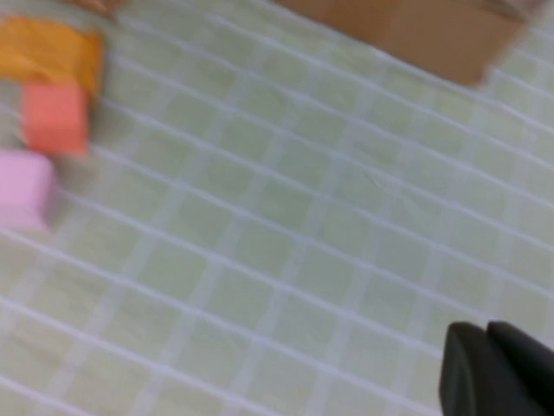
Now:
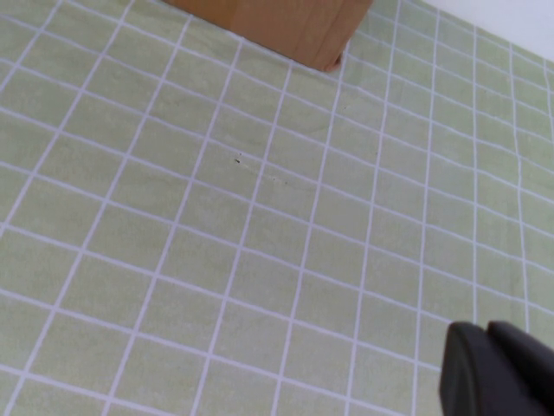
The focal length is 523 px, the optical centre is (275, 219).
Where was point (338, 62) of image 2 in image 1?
[484, 78]
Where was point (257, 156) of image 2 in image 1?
[391, 175]
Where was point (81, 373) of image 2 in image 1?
[214, 372]
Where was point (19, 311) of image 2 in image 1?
[165, 308]
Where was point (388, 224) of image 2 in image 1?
[526, 254]
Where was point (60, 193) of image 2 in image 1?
[206, 202]
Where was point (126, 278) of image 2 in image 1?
[258, 287]
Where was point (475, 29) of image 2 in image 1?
out of view
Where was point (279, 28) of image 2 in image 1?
[423, 44]
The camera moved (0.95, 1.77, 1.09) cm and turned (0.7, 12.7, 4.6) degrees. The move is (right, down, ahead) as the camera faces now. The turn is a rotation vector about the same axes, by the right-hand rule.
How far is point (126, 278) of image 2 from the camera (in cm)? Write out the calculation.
Match in image 1: (258, 287)
Lens distortion: small
With the camera's turn undone = (258, 287) rotated by (-0.7, -12.7, -4.6) degrees = (145, 302)
Shift in y = 302 - 278 = 24 px
Pixels from centre = 302 - 219 = 83 px
Depth = (focal length × move down - pixels from centre × move ahead) / shift = (523 × 1.77 - 83 × 1.09) / 24 = (925.71 - 90.47) / 24 = 835.24 / 24 = 34.8 cm
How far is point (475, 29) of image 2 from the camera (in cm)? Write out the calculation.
Match in image 1: out of view, so can't triangulate
Estimated depth ≈ 62.8 cm
